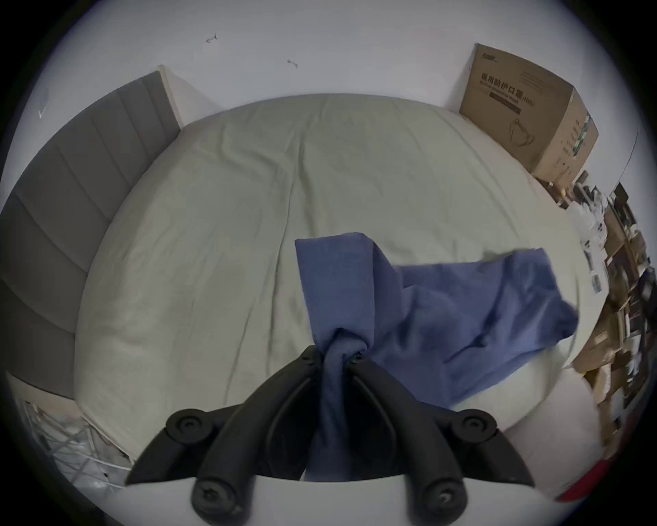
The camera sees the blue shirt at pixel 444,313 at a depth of 0.20 m.
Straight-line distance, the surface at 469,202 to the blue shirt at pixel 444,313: 0.26 m.
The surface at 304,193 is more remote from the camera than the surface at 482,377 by 0.15 m.
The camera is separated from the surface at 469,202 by 0.31 m.
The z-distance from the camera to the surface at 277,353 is 0.20 m.
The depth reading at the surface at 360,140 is 0.43 m.
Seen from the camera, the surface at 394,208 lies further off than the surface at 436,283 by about 0.07 m.
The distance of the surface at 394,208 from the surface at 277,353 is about 0.27 m.
